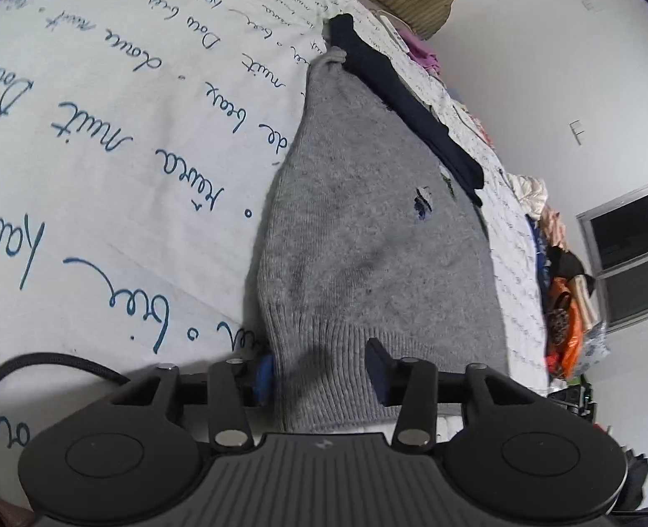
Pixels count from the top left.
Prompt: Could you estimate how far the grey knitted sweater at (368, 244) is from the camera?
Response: Around 9.1 in.

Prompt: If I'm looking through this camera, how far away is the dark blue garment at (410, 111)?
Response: Around 16.8 in.

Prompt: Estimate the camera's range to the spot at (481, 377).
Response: Around 3.3 in.

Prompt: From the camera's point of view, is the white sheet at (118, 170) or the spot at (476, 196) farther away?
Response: The spot at (476, 196).

